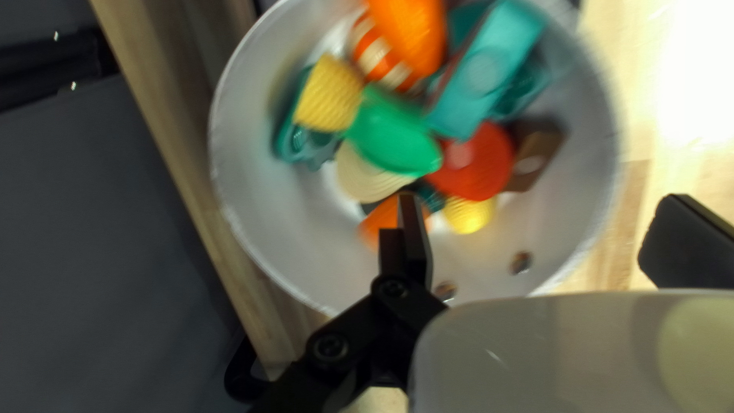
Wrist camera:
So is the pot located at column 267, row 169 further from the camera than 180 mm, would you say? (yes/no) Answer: yes
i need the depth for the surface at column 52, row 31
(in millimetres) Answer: 367 mm
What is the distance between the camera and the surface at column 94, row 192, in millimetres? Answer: 416 mm
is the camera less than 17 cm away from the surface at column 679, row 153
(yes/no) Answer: no
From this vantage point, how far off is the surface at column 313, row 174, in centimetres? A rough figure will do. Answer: 27 cm
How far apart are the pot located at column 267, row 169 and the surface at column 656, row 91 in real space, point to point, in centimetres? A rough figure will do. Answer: 28 cm
